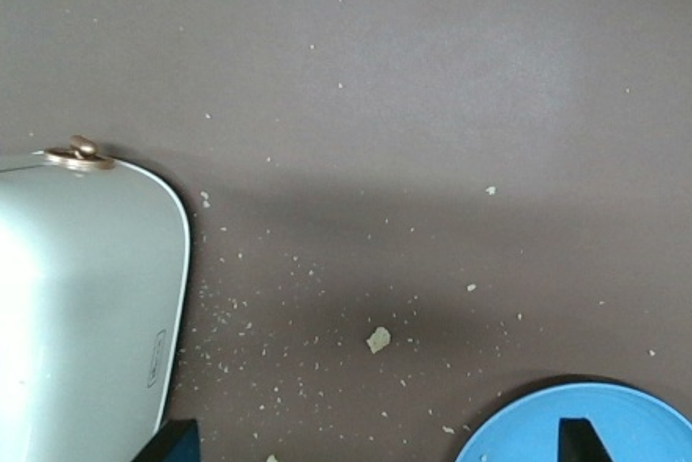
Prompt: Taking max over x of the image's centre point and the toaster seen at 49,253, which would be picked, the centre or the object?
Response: the centre

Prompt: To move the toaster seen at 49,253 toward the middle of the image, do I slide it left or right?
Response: right

